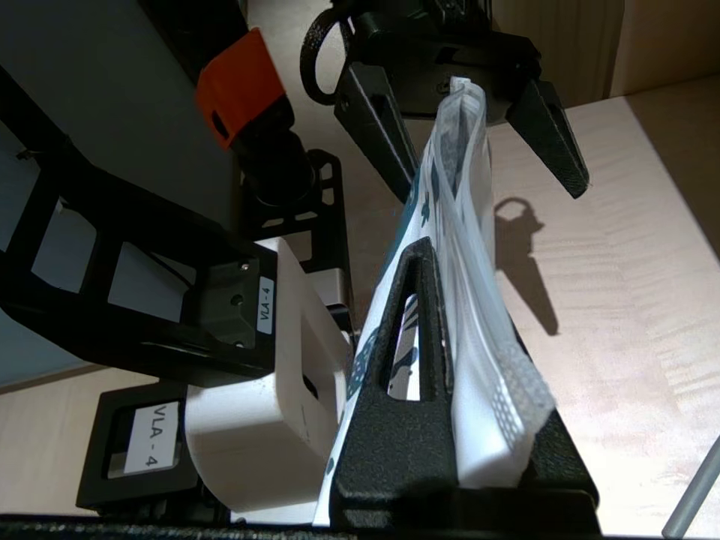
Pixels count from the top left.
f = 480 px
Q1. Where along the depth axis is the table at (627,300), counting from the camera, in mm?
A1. 385

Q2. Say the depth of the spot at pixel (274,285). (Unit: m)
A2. 0.326

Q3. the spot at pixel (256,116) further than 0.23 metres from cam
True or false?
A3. true

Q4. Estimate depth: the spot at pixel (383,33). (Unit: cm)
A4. 22.2

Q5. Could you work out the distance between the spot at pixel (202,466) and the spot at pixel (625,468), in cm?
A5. 29.6

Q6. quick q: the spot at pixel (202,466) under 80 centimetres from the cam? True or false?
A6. true

